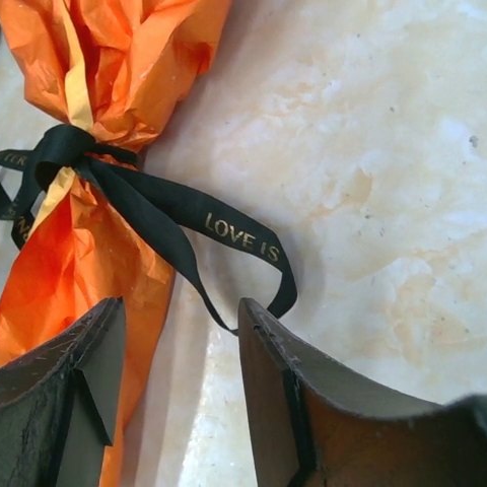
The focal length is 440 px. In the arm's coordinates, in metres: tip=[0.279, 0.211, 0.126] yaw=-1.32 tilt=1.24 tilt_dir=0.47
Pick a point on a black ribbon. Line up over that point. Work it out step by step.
Black ribbon: pixel (158, 205)
Going straight down, the gripper lands at: (289, 337)
Offset right in the image ≈ -0.063 m
Offset up in the image ≈ 0.078 m
Image right, in the arm's axes = (cos(yaw), sin(yaw)) = (cos(-1.32), sin(-1.32)) = (0.248, -0.969)
Image up, in the arm's axes = (-sin(yaw), cos(yaw)) = (0.969, 0.248)
Move = offset right · image right + offset up · image up = -0.063 · (0.248, -0.969) + 0.078 · (0.969, 0.248) = (0.060, 0.080) m
Goal = tip + move = (0.279, 0.211) + (0.060, 0.080) = (0.339, 0.291) m
Length of the move = √(0.060² + 0.080²) = 0.100 m
Lined up to begin with (within 0.02 m)? 0.100 ≥ 0.02, so no
